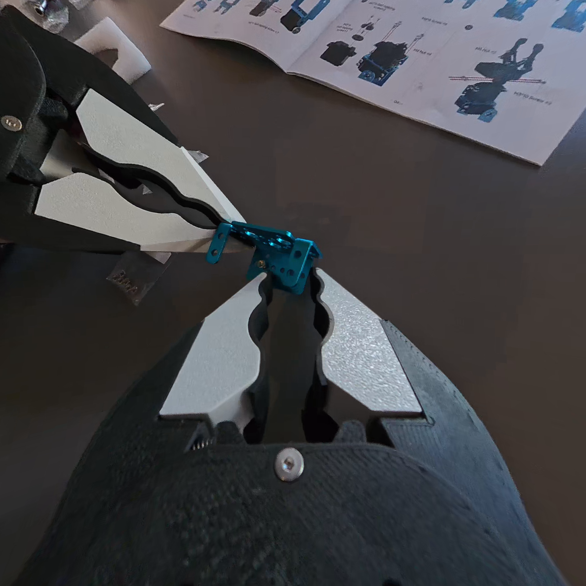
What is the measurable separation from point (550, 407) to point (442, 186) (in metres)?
0.132

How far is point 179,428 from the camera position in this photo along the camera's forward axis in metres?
0.060

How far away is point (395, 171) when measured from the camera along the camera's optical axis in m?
0.169

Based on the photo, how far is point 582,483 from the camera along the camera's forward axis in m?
0.106

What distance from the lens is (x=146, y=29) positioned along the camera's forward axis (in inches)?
11.54

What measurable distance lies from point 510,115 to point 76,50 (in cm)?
24.6

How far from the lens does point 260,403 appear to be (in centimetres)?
14.2

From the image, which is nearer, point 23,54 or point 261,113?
point 23,54

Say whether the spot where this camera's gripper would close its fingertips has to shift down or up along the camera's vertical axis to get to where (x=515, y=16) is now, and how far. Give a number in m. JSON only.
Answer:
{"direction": "up", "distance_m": 0.195}

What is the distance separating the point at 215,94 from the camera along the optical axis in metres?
0.232

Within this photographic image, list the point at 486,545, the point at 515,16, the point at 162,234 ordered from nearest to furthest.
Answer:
the point at 486,545 < the point at 162,234 < the point at 515,16

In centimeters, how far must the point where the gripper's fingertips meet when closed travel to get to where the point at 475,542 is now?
12.9

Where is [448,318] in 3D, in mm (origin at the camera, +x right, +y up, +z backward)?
(86, -14, -136)

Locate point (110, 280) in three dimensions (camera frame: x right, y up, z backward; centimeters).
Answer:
(-14.3, 1.0, -19.3)

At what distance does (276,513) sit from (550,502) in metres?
0.140

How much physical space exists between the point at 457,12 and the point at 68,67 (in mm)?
278

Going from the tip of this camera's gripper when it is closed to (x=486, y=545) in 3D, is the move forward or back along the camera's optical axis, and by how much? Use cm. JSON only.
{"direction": "back", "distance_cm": 11.3}

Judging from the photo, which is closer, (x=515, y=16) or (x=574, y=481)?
(x=574, y=481)

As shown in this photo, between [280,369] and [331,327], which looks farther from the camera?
[280,369]

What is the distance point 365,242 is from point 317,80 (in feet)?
0.516

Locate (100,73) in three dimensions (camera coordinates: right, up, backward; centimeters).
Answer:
(-8.8, 10.0, -11.2)

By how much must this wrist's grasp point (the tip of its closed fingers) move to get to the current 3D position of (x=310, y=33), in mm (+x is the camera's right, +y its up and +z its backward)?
(18, 222, -70)

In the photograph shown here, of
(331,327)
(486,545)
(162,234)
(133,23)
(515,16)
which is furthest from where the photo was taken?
(133,23)

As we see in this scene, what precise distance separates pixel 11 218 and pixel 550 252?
262 millimetres

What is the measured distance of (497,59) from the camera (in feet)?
0.583

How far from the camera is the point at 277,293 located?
0.161 metres

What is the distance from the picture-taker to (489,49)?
0.182 m
